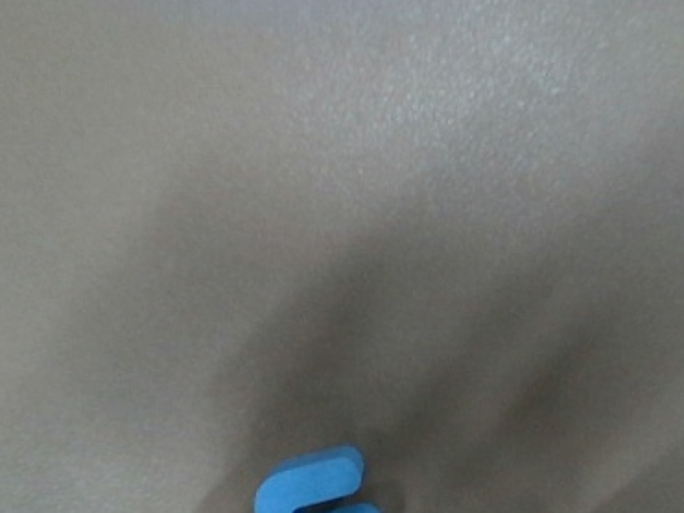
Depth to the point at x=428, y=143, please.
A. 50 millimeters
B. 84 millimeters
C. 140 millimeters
C.
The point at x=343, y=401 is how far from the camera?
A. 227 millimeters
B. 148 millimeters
B.
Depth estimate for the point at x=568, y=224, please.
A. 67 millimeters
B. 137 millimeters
B.
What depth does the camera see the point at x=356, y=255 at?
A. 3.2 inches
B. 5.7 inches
B.
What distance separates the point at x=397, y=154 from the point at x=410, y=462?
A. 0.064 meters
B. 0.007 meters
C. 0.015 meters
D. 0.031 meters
A.
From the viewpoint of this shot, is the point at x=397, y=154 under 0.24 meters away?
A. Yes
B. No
A.
